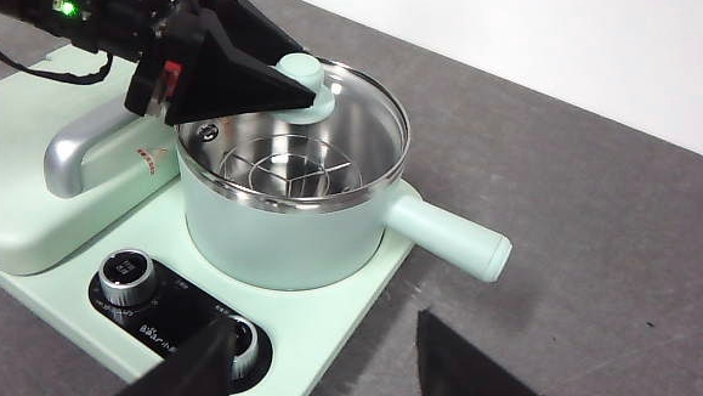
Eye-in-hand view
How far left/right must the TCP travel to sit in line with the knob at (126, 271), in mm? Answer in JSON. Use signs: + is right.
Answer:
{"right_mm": -125}
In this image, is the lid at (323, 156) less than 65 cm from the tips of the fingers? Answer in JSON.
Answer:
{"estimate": true}
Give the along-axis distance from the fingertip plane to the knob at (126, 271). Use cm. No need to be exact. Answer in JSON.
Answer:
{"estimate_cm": 20}
